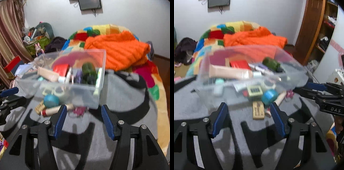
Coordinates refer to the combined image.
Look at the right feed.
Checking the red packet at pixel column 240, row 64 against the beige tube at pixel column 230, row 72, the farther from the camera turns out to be the red packet.
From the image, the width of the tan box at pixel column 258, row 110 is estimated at 2.5 cm.
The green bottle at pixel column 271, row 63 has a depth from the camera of 25.4 cm.
